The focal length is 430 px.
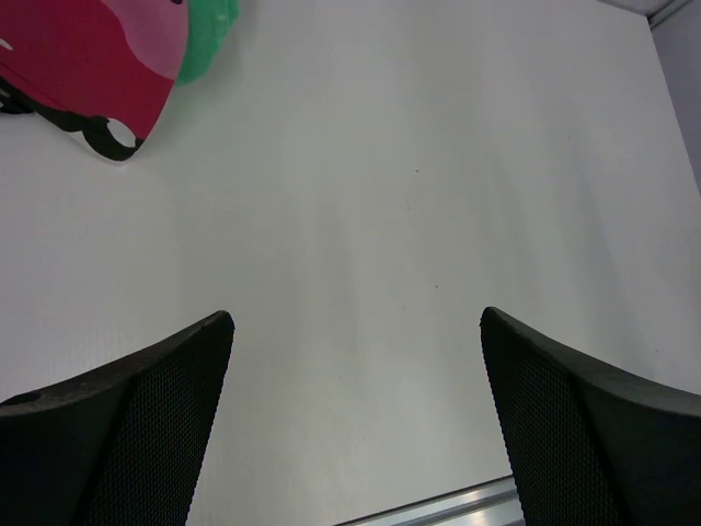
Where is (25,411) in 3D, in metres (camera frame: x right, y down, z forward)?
(-0.051, 0.023, 0.065)

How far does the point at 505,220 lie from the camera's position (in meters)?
0.530

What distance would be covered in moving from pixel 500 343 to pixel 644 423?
65 mm

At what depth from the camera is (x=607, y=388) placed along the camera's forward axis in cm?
7.8

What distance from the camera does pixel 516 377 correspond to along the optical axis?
0.114m

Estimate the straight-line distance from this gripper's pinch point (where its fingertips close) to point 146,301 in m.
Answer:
0.269

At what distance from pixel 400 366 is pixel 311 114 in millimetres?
279

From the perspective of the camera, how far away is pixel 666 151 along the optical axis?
70.8cm

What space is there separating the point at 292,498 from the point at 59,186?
32.5 centimetres

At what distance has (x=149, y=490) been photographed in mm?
91

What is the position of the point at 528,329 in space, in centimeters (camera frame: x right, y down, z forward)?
(4.8, 1.8, 12.0)

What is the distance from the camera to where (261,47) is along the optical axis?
45.4 cm

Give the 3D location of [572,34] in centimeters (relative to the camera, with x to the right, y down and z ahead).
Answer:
(34.7, -37.0, 68.2)

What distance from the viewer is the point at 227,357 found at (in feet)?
0.467

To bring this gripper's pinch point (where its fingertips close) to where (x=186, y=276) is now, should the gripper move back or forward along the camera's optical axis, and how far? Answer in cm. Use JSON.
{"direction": "forward", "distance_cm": 22.3}

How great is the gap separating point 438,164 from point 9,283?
428mm

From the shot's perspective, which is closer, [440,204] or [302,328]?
[302,328]

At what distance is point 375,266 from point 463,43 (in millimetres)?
354

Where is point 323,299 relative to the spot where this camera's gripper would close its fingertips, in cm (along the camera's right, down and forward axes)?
(-3.0, 1.5, 26.6)

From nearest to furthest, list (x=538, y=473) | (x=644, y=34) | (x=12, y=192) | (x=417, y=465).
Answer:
(x=538, y=473) → (x=12, y=192) → (x=417, y=465) → (x=644, y=34)

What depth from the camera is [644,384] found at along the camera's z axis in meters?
0.081

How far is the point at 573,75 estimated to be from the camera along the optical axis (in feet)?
2.155

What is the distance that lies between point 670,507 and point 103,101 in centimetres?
38.7

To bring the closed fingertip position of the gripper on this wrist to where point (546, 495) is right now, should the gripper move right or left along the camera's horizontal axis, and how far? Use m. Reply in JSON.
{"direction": "right", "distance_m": 0.045}

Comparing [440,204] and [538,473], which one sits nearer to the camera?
[538,473]

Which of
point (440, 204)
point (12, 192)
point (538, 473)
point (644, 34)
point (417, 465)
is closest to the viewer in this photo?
point (538, 473)
